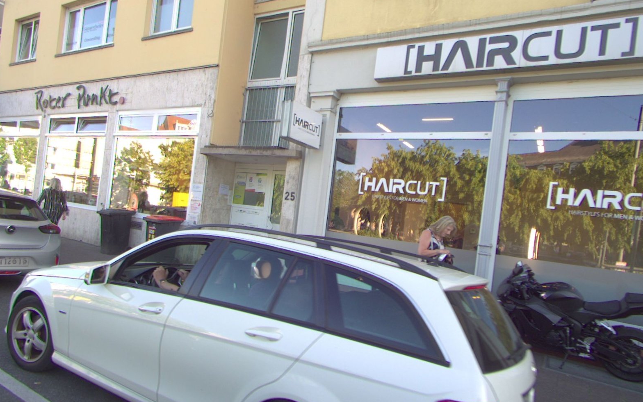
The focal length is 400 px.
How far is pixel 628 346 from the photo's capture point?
14.3 feet

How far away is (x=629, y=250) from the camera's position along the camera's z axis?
8.94m

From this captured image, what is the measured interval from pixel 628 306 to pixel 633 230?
5959mm

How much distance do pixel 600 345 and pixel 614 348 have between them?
0.44 ft

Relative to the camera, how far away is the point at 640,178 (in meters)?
9.01

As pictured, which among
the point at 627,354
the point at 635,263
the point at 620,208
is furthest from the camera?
the point at 635,263

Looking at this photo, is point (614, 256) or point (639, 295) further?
point (614, 256)

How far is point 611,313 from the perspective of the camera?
4388 mm

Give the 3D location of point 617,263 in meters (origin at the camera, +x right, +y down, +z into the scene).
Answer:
(6.83, 1.38, 9.01)

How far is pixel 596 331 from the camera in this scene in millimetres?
4483

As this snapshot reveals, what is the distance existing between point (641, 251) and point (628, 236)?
0.39 meters

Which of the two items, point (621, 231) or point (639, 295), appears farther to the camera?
point (621, 231)

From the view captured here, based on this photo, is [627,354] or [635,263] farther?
[635,263]

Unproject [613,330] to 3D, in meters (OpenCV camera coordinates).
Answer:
(3.29, 1.39, 4.35)

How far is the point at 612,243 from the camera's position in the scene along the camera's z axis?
359 inches

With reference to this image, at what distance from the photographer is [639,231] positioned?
887 cm

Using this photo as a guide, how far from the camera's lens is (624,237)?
9.01 metres

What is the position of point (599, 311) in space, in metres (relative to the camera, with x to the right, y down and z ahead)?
(3.21, 1.23, 4.48)

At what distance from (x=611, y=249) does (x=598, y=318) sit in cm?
586

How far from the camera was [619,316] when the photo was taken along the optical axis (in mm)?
4451

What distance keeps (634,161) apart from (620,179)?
1.55 ft

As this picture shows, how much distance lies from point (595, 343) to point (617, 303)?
20.6 inches

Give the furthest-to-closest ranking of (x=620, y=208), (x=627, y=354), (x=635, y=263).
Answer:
1. (x=635, y=263)
2. (x=620, y=208)
3. (x=627, y=354)
